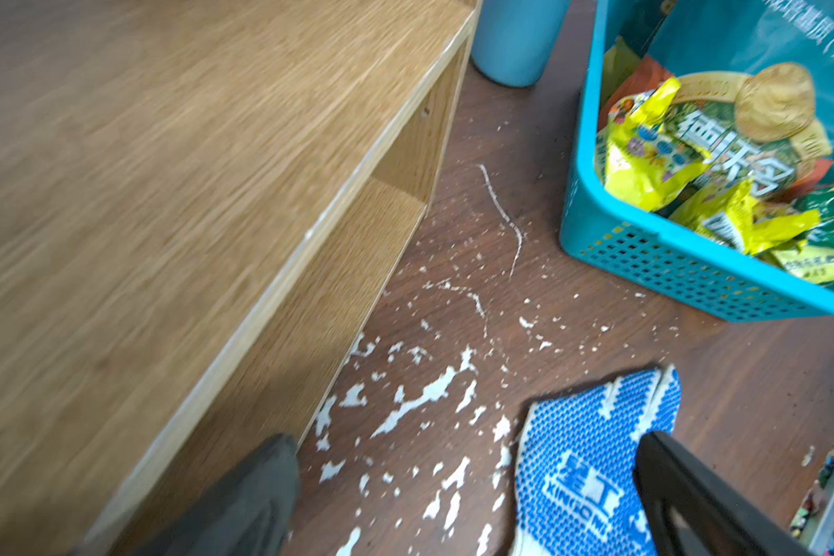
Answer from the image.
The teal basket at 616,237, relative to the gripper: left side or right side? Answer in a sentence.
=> The answer is right.
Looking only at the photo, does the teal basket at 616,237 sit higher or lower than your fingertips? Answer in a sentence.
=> The teal basket at 616,237 is higher in the photo.
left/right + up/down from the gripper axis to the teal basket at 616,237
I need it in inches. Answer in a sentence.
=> It's 4.9 in to the right and 1.3 in down.
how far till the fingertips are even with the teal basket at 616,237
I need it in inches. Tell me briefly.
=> 7.6 in or so.
